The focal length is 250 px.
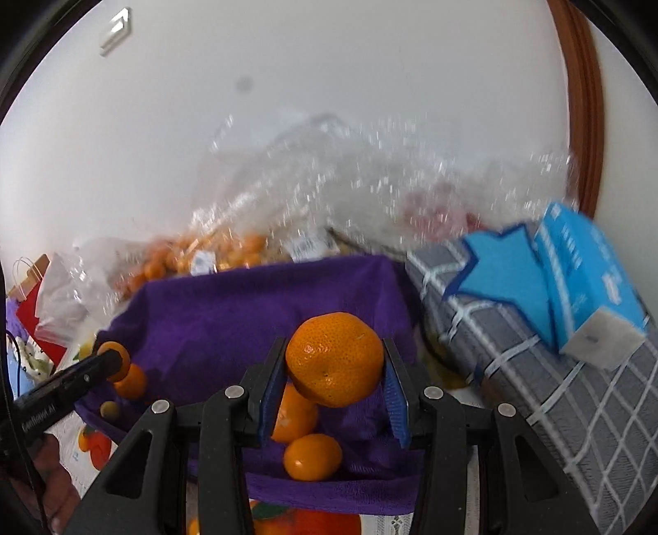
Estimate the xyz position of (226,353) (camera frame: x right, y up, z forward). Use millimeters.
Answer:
(-103, -71, 221)

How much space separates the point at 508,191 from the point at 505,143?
8.8 centimetres

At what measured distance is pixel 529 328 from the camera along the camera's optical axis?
146 millimetres

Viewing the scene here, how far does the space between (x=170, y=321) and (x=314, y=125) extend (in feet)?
1.054

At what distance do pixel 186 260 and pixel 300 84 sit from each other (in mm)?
309

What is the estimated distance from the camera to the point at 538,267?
0.195 m

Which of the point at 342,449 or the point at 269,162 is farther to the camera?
the point at 269,162

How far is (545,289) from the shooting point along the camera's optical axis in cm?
17.6

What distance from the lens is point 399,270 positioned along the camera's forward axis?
230 millimetres

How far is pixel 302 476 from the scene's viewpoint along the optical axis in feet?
0.357

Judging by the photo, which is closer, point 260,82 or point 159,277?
point 260,82

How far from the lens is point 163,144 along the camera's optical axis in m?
0.314

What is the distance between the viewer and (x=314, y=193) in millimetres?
319

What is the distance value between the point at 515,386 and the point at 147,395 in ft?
1.010

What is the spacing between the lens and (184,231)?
15.54 inches

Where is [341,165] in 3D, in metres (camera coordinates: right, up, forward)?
(0.010, 0.152, 0.312)

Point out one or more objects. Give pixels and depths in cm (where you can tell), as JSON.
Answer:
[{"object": "larger mandarin", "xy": [335, 358], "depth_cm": 9.6}, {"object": "grey checked cloth", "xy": [535, 371], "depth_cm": 11.3}, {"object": "blue tissue pack", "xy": [584, 272]}]

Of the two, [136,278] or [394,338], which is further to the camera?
[136,278]
